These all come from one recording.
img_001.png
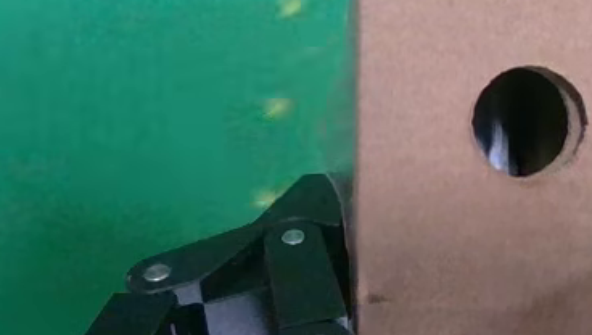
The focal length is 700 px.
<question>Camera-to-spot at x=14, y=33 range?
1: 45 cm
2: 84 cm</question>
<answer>1</answer>
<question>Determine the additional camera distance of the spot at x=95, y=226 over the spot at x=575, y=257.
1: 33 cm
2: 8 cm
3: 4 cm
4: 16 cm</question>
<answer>1</answer>
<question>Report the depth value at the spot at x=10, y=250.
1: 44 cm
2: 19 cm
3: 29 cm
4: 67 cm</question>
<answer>1</answer>
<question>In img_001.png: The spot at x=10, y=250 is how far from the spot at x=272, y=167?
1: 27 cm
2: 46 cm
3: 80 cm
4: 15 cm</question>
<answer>4</answer>
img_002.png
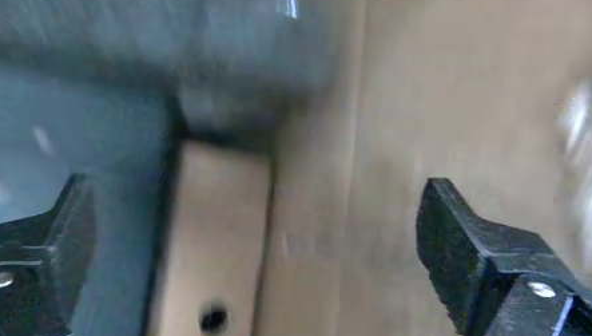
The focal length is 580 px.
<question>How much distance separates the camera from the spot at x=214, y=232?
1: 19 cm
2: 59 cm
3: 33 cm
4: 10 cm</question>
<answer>3</answer>
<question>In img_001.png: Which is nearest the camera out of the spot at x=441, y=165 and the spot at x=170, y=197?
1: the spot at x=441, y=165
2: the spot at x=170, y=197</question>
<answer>1</answer>
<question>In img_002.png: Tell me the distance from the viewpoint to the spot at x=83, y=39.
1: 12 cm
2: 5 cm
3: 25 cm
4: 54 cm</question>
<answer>3</answer>
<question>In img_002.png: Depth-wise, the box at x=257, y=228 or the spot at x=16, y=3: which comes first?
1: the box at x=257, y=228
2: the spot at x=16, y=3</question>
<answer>2</answer>
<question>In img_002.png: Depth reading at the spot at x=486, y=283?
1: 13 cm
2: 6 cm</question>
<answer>1</answer>
